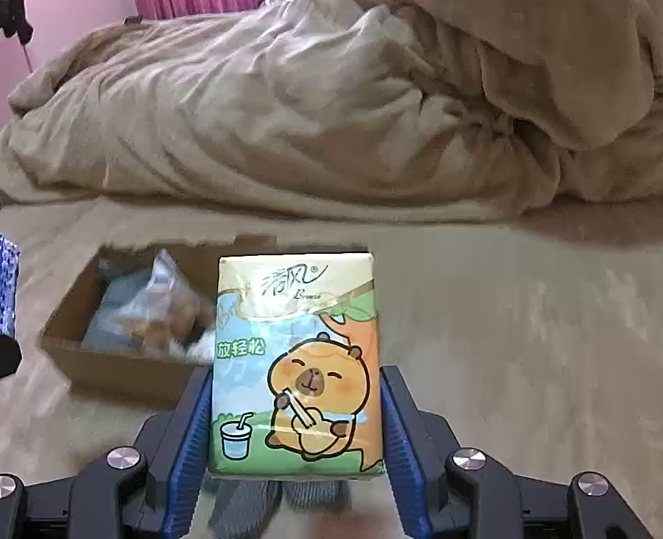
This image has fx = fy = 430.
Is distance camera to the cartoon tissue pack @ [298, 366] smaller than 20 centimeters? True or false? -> True.
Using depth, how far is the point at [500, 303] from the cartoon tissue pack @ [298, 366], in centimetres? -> Between the point at [500, 303] and the cartoon tissue pack @ [298, 366], the distance is 30.0 centimeters.
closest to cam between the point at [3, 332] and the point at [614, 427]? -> From the camera's viewpoint, the closer of the point at [3, 332] and the point at [614, 427] is the point at [3, 332].
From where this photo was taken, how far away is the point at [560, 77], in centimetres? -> From where the picture was taken, the point at [560, 77] is about 34.3 centimeters away.
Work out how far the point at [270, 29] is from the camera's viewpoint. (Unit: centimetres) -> The scene depth at the point at [270, 29] is 61.3 centimeters.
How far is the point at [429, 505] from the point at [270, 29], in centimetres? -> From the point at [429, 505] to the point at [270, 29] it is 70.2 centimeters.
